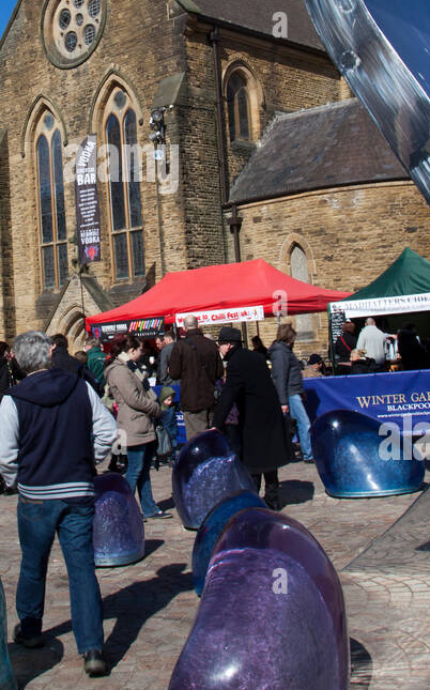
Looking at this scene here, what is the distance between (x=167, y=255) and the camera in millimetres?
23619

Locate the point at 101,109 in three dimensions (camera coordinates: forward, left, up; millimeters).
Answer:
(25820, 3124, 6493)

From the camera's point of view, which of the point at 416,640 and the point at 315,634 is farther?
the point at 416,640

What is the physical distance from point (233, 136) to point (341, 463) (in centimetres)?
1676

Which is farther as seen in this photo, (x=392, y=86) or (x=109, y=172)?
(x=109, y=172)

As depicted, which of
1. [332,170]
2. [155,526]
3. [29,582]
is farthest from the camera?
[332,170]

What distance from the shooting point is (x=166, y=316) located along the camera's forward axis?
16974 millimetres

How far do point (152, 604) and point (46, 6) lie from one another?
24051 millimetres

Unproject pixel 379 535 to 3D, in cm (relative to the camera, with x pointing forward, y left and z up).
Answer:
(755, -120, -139)

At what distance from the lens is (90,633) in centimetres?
518

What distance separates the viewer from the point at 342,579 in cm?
669

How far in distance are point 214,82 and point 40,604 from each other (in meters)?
20.3

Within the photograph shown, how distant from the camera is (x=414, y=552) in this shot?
6680 millimetres

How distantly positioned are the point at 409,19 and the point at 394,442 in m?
4.90

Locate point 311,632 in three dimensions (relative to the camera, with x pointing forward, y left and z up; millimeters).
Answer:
(4134, -381, -1149)

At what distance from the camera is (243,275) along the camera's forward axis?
16537mm

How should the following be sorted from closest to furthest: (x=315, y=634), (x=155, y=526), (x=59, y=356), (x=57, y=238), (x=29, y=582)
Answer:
(x=315, y=634), (x=29, y=582), (x=155, y=526), (x=59, y=356), (x=57, y=238)

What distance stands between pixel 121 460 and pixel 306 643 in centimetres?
691

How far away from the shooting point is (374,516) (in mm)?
8928

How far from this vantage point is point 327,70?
2855 centimetres

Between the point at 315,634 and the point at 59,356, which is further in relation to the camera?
the point at 59,356

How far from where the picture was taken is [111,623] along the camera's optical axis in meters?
6.12

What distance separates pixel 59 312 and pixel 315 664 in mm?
22688
